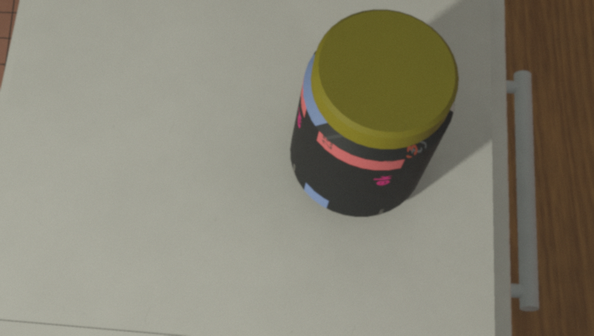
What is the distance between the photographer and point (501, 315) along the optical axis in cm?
49.6

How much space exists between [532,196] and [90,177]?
26.4cm

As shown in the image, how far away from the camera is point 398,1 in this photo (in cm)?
55.3

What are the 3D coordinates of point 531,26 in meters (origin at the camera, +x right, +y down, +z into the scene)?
(0.428, -0.258, 1.792)

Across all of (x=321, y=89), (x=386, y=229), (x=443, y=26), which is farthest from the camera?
(x=443, y=26)

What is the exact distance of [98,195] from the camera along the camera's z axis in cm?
49.1

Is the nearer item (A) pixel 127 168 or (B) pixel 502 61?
(A) pixel 127 168

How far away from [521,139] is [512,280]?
1030 millimetres

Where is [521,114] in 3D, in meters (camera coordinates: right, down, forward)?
(0.140, -0.033, 0.613)

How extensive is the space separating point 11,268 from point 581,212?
4.372 feet

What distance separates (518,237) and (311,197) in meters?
0.156

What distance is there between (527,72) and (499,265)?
168 mm

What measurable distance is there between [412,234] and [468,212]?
0.107ft

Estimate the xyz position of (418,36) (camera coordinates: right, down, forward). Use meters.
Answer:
(0.054, -0.058, 0.433)

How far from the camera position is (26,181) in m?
0.490

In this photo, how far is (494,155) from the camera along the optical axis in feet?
1.746

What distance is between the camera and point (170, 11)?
537 millimetres

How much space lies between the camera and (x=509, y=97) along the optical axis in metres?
1.729

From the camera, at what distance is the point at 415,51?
42.9 centimetres

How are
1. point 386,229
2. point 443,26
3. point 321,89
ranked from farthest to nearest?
point 443,26
point 386,229
point 321,89

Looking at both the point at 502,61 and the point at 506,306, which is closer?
the point at 506,306

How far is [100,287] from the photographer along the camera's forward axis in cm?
47.2
